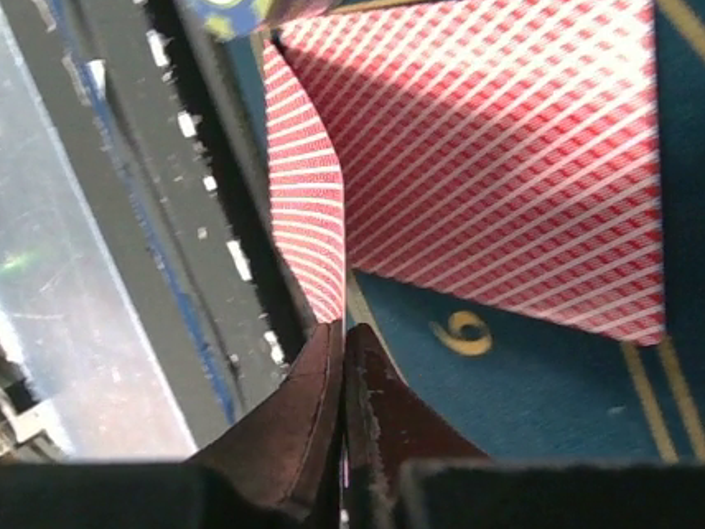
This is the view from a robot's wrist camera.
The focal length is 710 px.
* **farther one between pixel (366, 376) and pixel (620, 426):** Pixel (620, 426)
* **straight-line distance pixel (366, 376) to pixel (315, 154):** 7.0 cm
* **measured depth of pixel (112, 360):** 42.0 cm
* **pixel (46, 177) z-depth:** 36.1 cm
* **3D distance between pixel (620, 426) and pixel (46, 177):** 31.2 cm
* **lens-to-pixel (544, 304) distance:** 14.3 cm
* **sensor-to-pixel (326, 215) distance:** 16.1 cm
